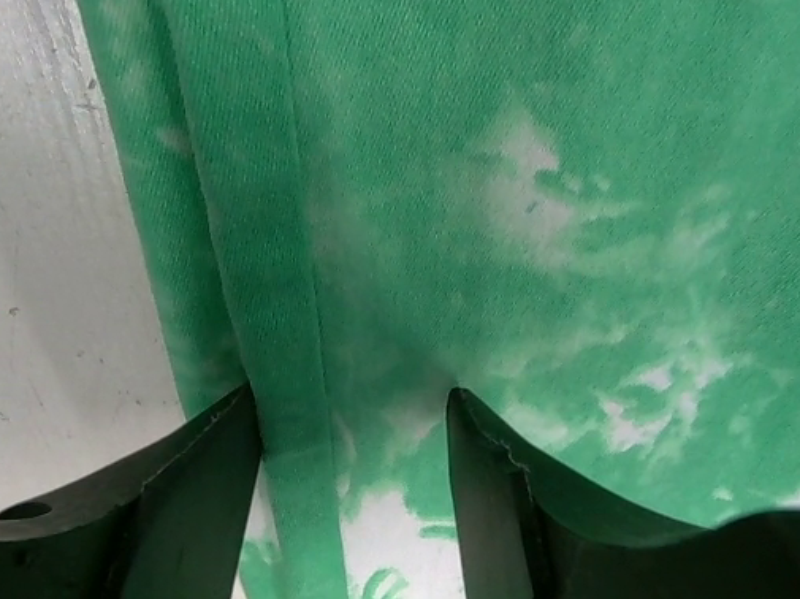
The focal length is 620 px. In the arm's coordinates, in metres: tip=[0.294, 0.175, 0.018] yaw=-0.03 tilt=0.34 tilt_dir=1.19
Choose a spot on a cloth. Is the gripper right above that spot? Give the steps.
Cloth: pixel (585, 181)
Going straight down, the gripper lands at: (352, 401)
Gap right in the picture: about 0.046 m
Gap up in the picture: about 0.054 m
Picture right, in the arm's axes = (cos(yaw), sin(yaw)) = (cos(-0.03), sin(-0.03)) = (1.000, -0.030)
Picture up, in the arm's axes = (-sin(yaw), cos(yaw)) = (0.030, 1.000)
Move = gap right * picture right + gap up * picture up = 0.046 * (1.000, -0.030) + 0.054 * (0.030, 1.000) = (0.048, 0.053) m
Target = tip + move = (0.294, 0.175) + (0.048, 0.053) = (0.342, 0.228) m
Length of the move = sqrt(0.048^2 + 0.053^2) = 0.072 m
Lined up (within 0.02 m)? 0.072 >= 0.02, so no
